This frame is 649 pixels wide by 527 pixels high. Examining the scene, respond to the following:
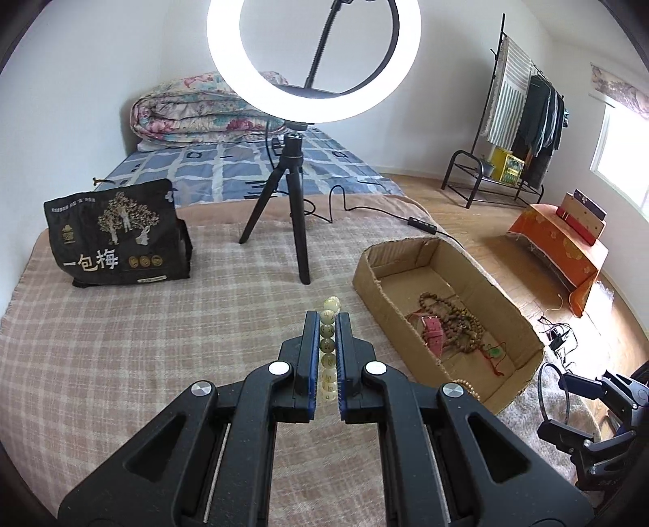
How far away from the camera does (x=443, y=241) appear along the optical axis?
38.4 cm

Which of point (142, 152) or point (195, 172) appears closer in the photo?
point (195, 172)

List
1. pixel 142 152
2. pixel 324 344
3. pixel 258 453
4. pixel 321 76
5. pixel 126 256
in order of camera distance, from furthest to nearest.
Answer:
pixel 321 76 > pixel 142 152 > pixel 126 256 > pixel 324 344 > pixel 258 453

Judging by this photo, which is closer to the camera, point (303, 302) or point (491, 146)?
point (303, 302)

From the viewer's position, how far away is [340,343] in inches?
3.79

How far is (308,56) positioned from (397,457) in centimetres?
168.8

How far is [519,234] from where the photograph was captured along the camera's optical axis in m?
1.300

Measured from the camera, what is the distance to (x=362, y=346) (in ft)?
0.314

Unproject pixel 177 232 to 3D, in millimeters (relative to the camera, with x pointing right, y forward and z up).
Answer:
(-187, 276, 30)

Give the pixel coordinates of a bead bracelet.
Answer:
(329,345)

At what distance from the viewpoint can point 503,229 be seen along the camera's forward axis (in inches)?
59.07

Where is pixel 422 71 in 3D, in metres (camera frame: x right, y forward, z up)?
(0.720, 1.379, 1.364)

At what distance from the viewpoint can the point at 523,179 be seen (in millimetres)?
1794

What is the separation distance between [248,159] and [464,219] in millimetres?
1382

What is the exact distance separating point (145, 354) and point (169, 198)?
18.7cm

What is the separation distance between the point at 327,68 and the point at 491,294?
5.139 ft

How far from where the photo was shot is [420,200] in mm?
1578

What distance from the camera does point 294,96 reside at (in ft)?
0.782
